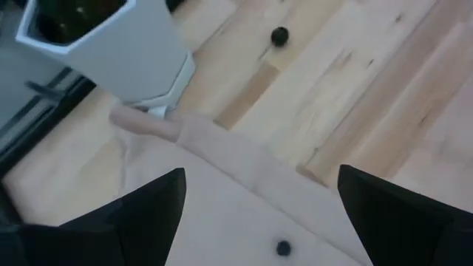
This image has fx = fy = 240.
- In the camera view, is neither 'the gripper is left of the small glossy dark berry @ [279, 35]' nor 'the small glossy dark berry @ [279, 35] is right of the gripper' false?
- Yes
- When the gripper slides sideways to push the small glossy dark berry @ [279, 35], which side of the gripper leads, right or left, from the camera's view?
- Right
